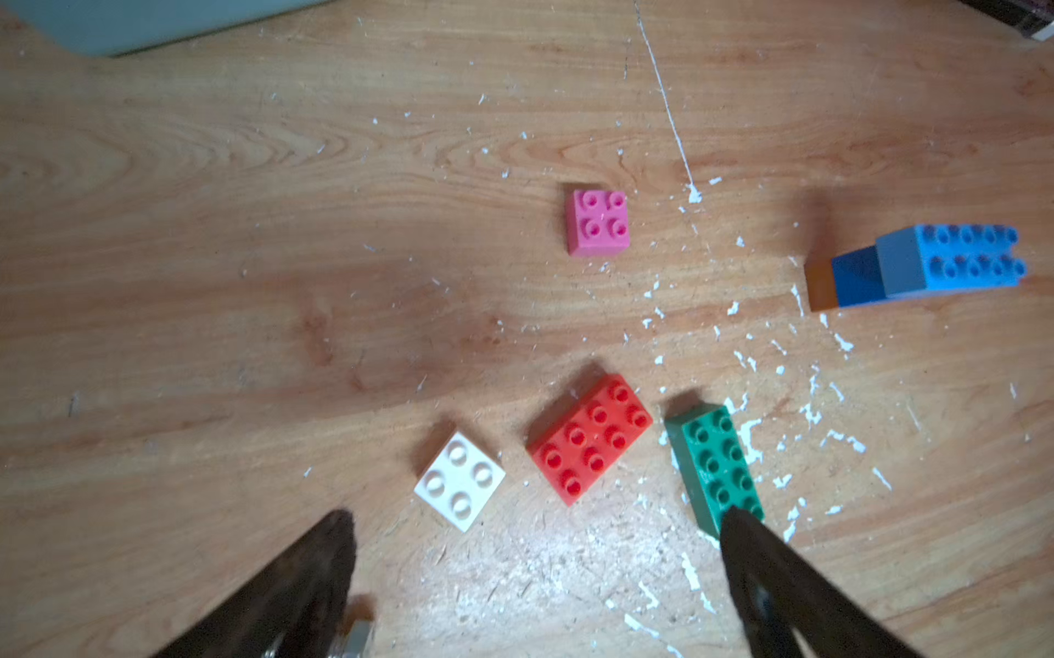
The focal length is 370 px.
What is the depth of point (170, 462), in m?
0.171
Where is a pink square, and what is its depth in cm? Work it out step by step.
Location: (598, 215)
Edge pixels: (566, 224), (627, 220)
Size in the image = √((627 − 566)² + (224 − 220)²) = 61 px
True size ≈ 3.5 cm
Distance from the camera = focal length × true size / size in the image = 370 × 3.5 / 61 = 21.2 cm
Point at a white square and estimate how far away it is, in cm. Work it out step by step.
Location: (459, 483)
Edge pixels: (433, 460), (486, 502)
Size in the image = √((486 − 433)² + (502 − 460)²) = 68 px
True size ≈ 3.2 cm
Distance from the camera = focal length × true size / size in the image = 370 × 3.2 / 68 = 17.4 cm
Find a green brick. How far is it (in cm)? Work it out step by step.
Location: (704, 440)
Edge pixels: (683, 481), (744, 460)
Size in the image = √((744 − 683)² + (481 − 460)²) = 65 px
True size ≈ 3.5 cm
Distance from the camera = focal length × true size / size in the image = 370 × 3.5 / 65 = 19.9 cm
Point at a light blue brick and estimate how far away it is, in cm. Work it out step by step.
Location: (935, 259)
Edge pixels: (947, 224), (955, 292)
Size in the image = √((955 − 947)² + (292 − 224)²) = 68 px
True size ≈ 3.2 cm
Distance from the camera = focal length × true size / size in the image = 370 × 3.2 / 68 = 17.4 cm
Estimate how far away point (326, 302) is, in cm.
19.4
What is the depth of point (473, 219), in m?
0.217
